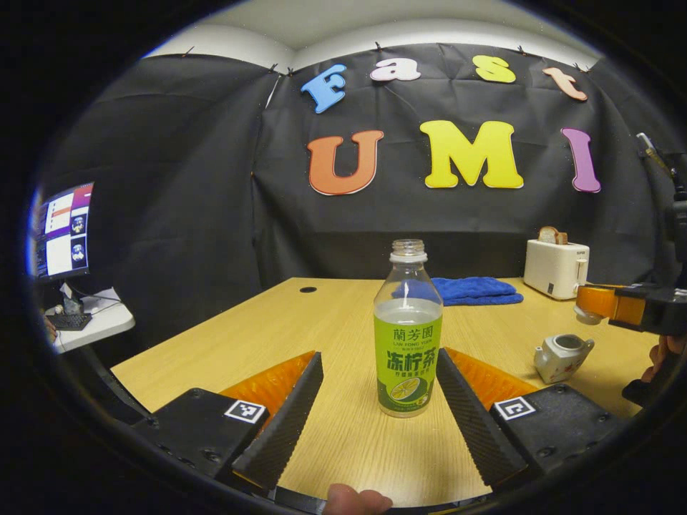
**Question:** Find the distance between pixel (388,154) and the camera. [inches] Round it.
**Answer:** 27 inches

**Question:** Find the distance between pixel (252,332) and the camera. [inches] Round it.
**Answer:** 15 inches

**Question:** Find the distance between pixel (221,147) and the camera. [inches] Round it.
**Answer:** 30 inches

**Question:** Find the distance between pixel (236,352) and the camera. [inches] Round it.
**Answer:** 12 inches

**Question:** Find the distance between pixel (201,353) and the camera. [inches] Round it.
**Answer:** 12 inches

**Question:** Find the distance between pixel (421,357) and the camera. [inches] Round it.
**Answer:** 6 inches

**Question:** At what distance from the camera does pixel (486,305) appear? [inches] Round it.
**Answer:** 17 inches

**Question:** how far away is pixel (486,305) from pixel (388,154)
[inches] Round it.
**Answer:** 24 inches

